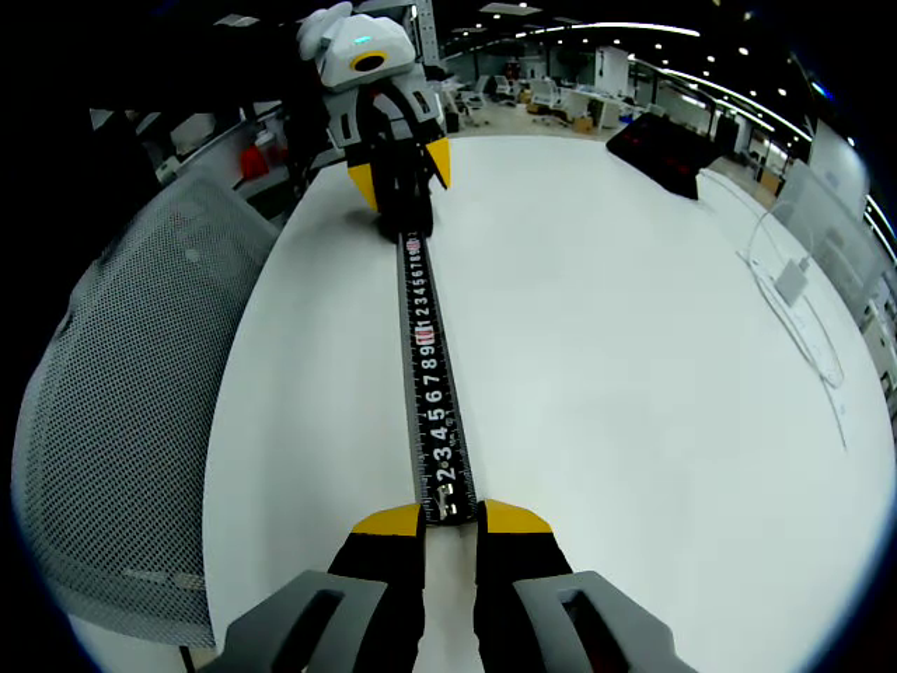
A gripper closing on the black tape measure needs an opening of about 24mm.
